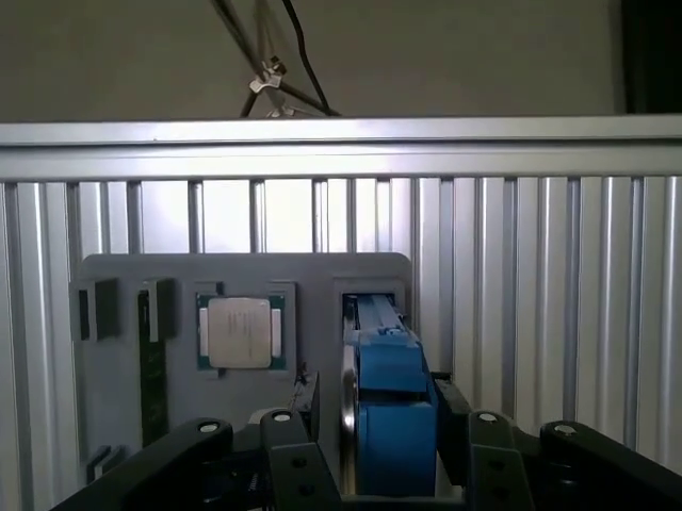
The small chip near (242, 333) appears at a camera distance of 24.6 cm.
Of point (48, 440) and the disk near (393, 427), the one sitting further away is point (48, 440).
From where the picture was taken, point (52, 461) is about 27.3 cm away.
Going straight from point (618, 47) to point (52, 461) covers 133.2 cm.
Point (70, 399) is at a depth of 27.1 cm.
